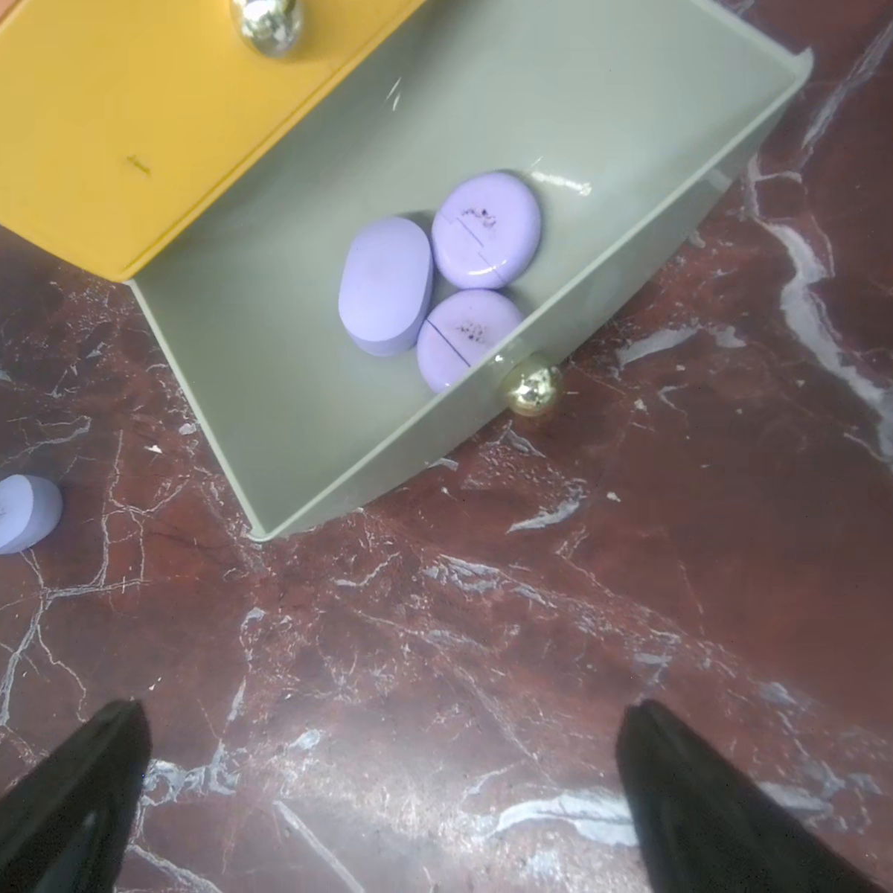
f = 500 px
gripper lateral delta to the yellow drawer @ (111, 106): Left 8.7 centimetres
fingertips to the yellow drawer @ (111, 106) along approach axis: 12.3 centimetres
